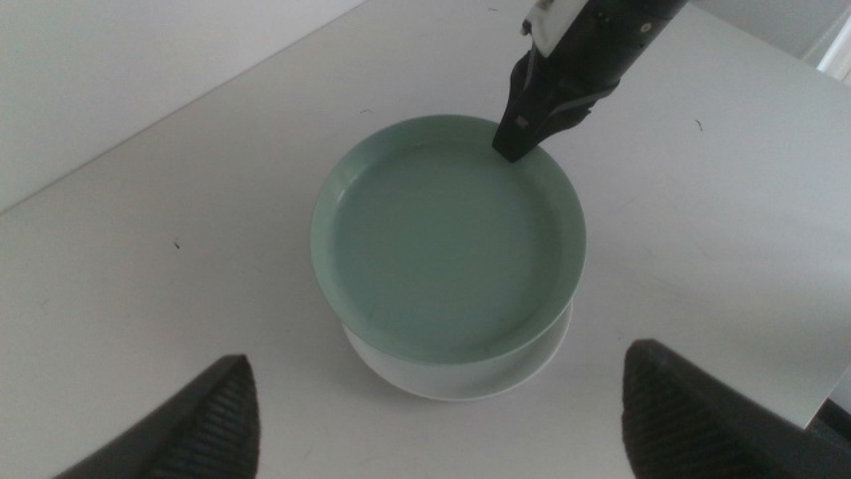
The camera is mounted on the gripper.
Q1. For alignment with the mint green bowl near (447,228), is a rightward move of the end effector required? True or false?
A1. true

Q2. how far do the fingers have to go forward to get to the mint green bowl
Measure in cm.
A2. 29.7 cm

